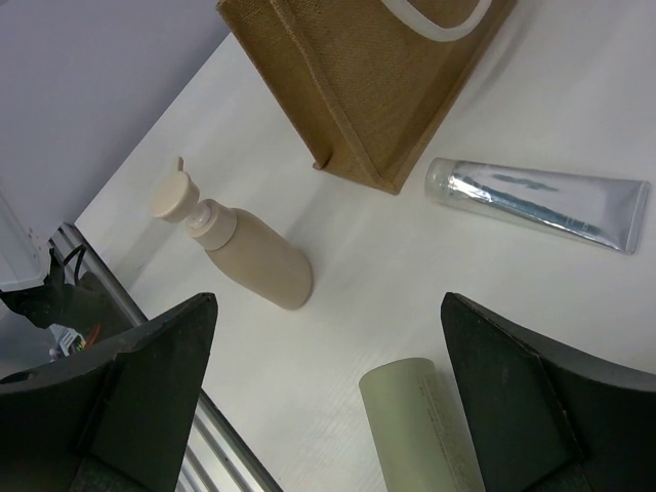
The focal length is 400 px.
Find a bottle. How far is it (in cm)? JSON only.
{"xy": [247, 250], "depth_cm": 39.7}
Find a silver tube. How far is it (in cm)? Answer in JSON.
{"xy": [600, 210], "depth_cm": 36.9}
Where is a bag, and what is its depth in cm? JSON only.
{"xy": [365, 87], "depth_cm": 40.7}
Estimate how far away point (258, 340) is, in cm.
49.2
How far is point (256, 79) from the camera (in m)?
0.75
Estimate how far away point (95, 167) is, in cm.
84.7
